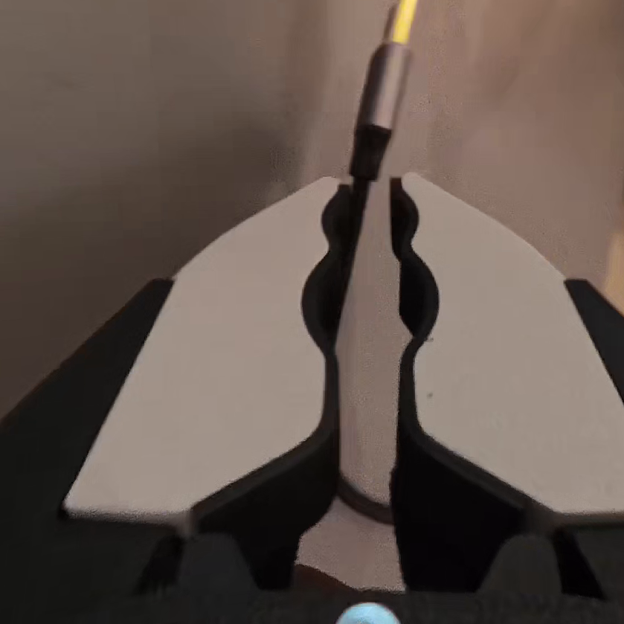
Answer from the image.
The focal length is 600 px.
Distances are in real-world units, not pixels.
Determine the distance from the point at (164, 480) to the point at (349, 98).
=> 126 mm
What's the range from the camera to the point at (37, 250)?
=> 122 mm
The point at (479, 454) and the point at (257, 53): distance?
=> 116 mm
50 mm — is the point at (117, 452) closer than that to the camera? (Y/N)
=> N
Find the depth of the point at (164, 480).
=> 71 mm
